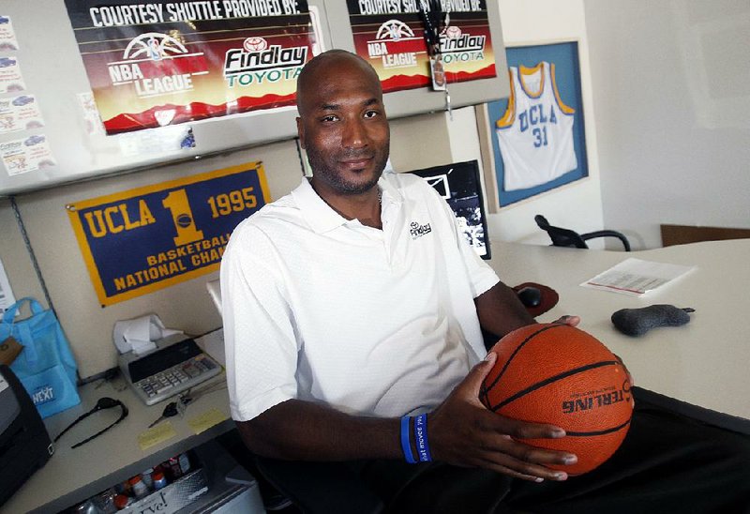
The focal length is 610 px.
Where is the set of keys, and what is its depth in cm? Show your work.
Pixel: (186, 401)
Edge pixels: (148, 426), (223, 380)
Size in pixels = √((223 - 148)² + (426 - 380)²) = 88 px
Actual size ≈ 17.5 cm
Depth = focal length · actual size / size in pixels = 610 · 17.5 / 88 = 121.3 cm
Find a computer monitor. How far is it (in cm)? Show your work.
Pixel: (462, 199)
Edge pixels: (444, 165), (489, 257)
Size in pixels = √((489 - 444)² + (257 - 165)²) = 102 px
Actual size ≈ 28.4 cm
Depth = focal length · actual size / size in pixels = 610 · 28.4 / 102 = 169.8 cm
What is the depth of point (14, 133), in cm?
106.2
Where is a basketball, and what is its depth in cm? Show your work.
Pixel: (562, 391)
Edge pixels: (500, 340), (623, 438)
Size in pixels = √((623 - 500)² + (438 - 340)²) = 157 px
Actual size ≈ 22.7 cm
Depth = focal length · actual size / size in pixels = 610 · 22.7 / 157 = 88.2 cm
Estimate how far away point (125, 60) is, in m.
1.160
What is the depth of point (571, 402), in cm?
85.9
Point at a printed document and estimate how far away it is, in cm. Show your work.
Pixel: (637, 277)
Edge pixels: (580, 284), (694, 267)
Size in pixels = √((694 - 580)² + (284 - 267)²) = 115 px
Actual size ≈ 28.0 cm
Depth = focal length · actual size / size in pixels = 610 · 28.0 / 115 = 148.5 cm
